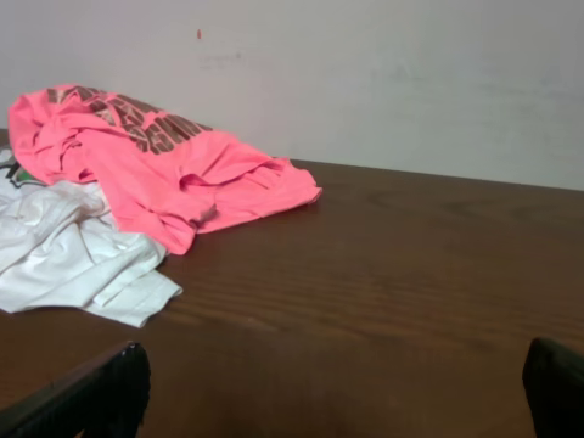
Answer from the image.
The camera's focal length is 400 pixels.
What's the lateral misalignment of the garment near x=189, y=183 relative to the jaws, in mm? Use a full sentence.
In the left-right direction, the garment near x=189, y=183 is displaced from the claw by 166 millimeters left.
depth of the garment near x=189, y=183
Measure in mm. Use a full sentence.
From the lens, the garment near x=189, y=183 is about 468 millimeters away.
